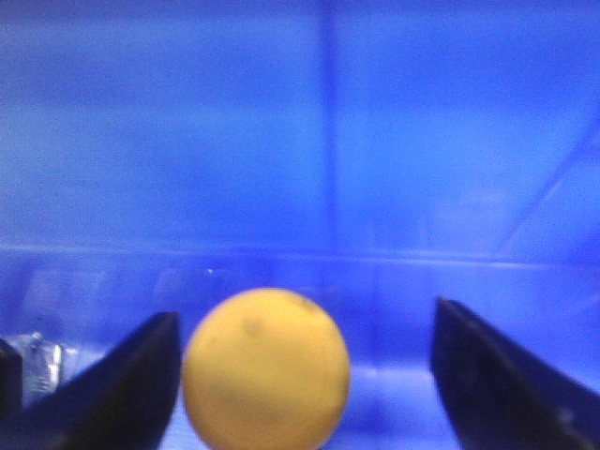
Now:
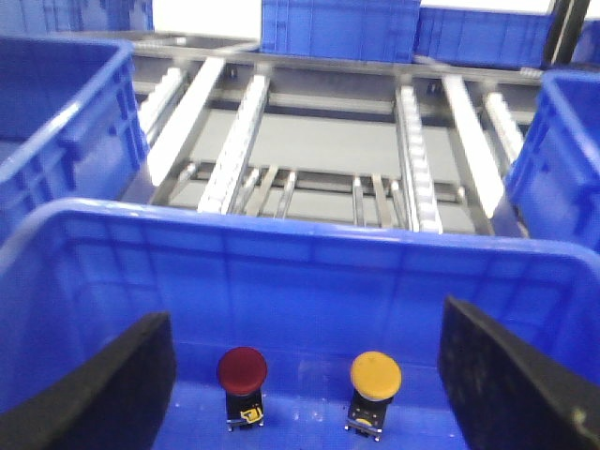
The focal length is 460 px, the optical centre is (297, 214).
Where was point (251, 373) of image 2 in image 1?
out of view
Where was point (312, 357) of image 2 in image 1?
[194, 261]
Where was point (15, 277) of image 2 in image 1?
out of view
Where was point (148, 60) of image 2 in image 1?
out of view
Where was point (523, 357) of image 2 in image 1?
on the gripper
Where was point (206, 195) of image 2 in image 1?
out of view
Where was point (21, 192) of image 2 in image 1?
out of view
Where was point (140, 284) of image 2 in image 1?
out of view
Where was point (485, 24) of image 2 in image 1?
out of view
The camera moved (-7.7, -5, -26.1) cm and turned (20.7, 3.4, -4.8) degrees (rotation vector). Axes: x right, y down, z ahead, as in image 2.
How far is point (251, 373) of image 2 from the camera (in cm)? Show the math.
Match in image 1: out of view, so can't triangulate
Depth by eye: about 35.4 cm
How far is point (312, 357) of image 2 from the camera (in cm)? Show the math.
Match in image 1: (194, 261)
Lens distortion: small
Without the rotation = (194, 261) rotated by (-20.7, -3.4, 4.8) degrees = (140, 434)
Disparity in x = 140 - 312 = -172 px
Pixels from centre = 140 - 297 = -157 px
Depth = (focal length * move right - pixels from centre * move ahead) / disparity = (460 * (-7.7) - (-157) * (-26.1)) / (-172) = (-3542 - 4097.7) / (-172) = -7639.7 / (-172) = 44.4 cm
